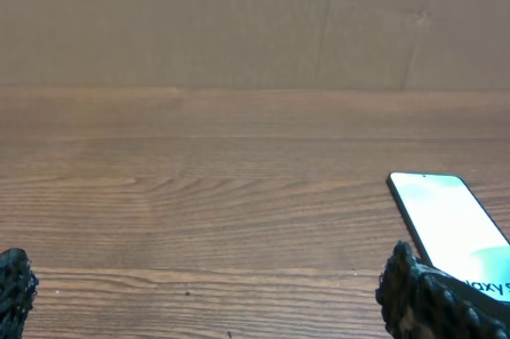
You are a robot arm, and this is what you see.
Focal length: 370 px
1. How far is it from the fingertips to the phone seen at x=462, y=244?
About 0.308m from the phone seen at x=462, y=244.
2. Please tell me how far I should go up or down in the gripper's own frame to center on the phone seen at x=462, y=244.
Go 0.146m down.
